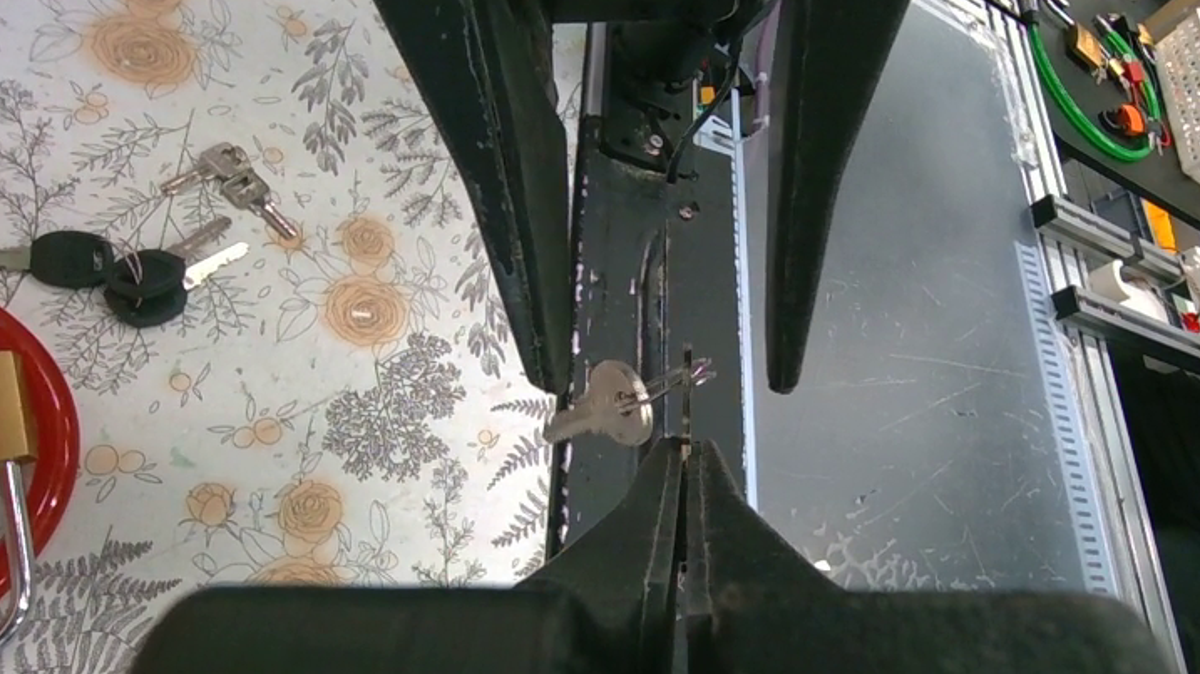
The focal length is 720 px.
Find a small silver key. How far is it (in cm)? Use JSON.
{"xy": [221, 161], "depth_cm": 36.2}
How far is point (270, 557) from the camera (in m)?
0.317
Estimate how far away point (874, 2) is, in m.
0.095
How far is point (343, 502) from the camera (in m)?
0.340
